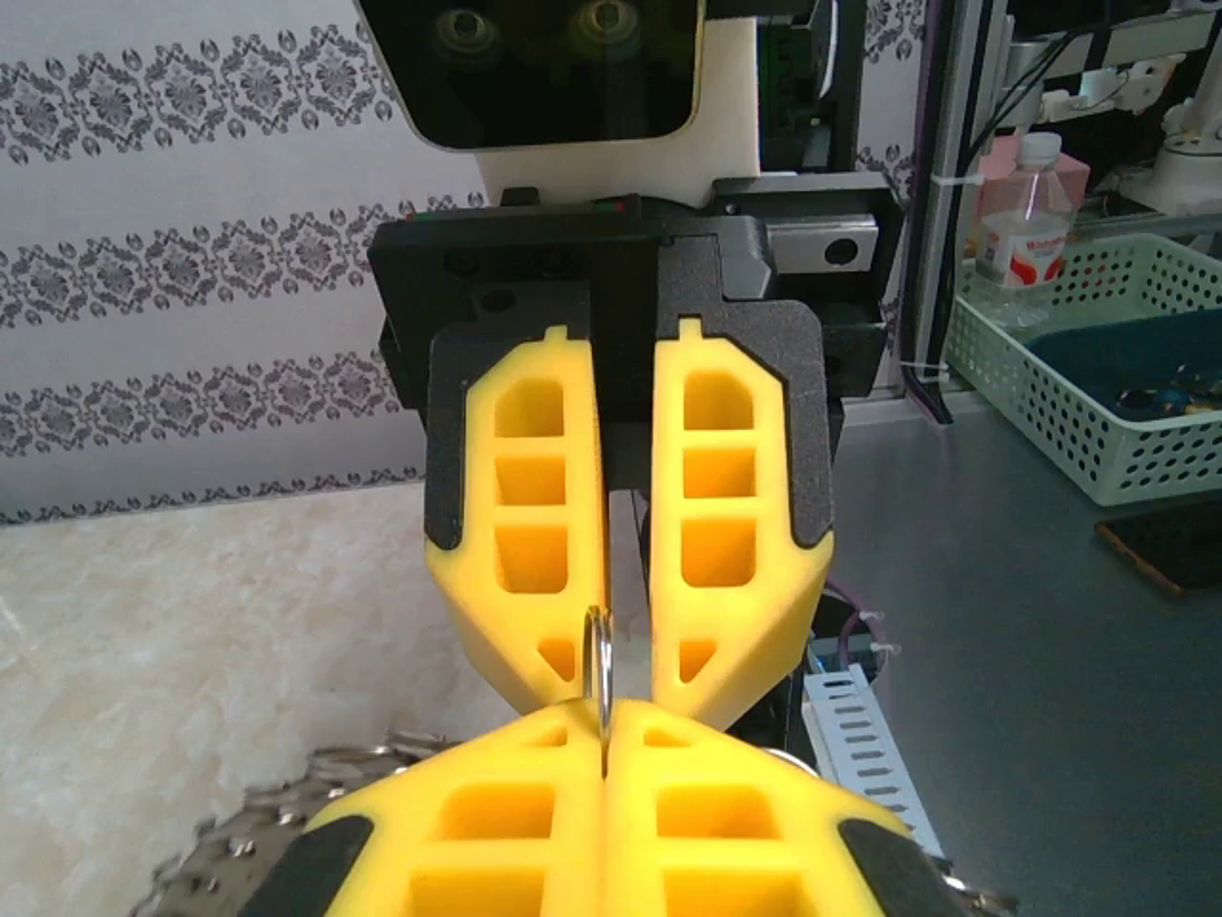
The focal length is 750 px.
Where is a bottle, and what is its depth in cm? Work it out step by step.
Pixel: (1028, 209)
Edges: (1001, 325), (1047, 132)
Apparent size = sqrt((1047 - 1001)^2 + (325 - 132)^2) = 198 px
Real size: about 16.2 cm
Depth = focal length * real size / apparent size = 750 * 16.2 / 198 = 61.4 cm
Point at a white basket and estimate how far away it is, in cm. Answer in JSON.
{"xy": [1127, 277], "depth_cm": 80.5}
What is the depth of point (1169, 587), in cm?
49.8
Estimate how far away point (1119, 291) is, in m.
0.810
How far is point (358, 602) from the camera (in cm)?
57.9
